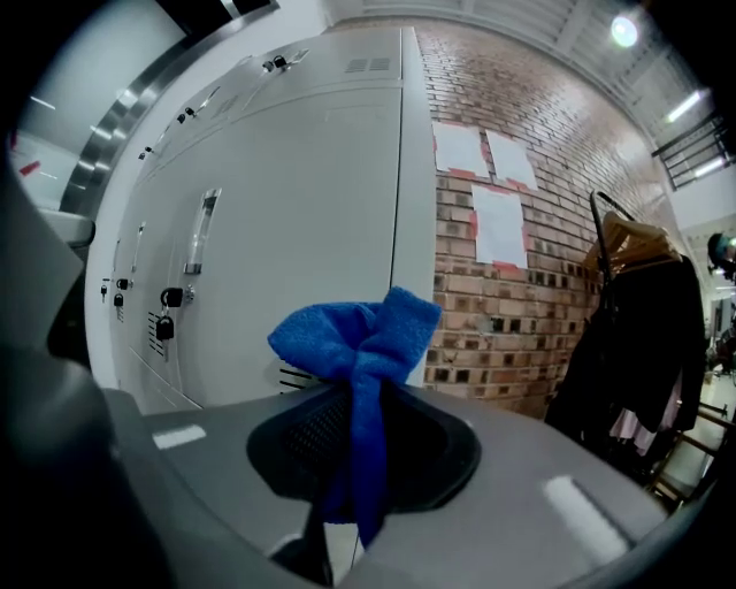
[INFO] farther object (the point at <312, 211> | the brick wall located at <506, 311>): the brick wall located at <506, 311>
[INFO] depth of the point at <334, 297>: 12.4 cm
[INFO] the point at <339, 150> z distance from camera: 13.4 cm
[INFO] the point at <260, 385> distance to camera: 12.8 cm
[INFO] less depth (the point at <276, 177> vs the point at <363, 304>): the point at <363, 304>
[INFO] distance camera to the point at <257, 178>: 14.4 cm
